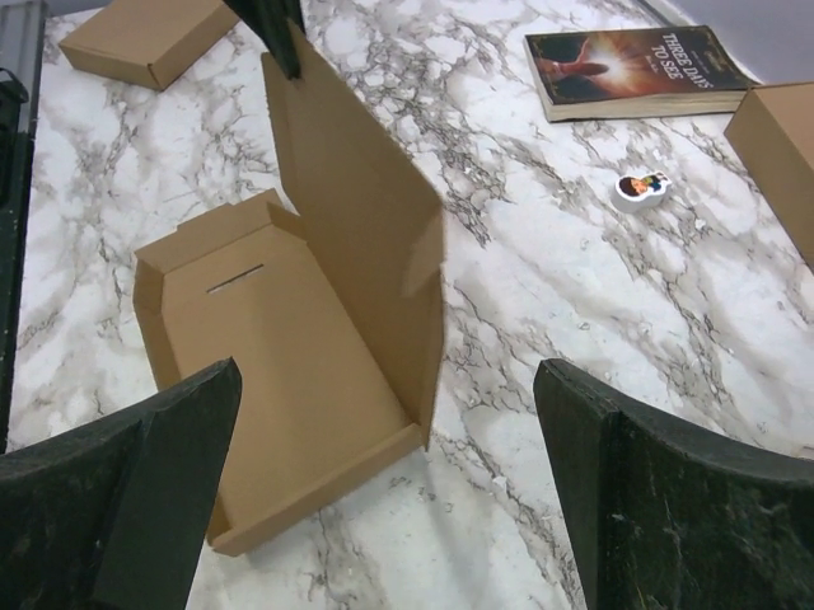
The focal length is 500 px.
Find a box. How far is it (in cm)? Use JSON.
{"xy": [143, 43], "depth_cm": 54.8}
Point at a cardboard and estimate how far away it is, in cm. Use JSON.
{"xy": [770, 132], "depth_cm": 42.1}
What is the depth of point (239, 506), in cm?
31.0
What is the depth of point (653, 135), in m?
0.482
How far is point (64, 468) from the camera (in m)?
0.073
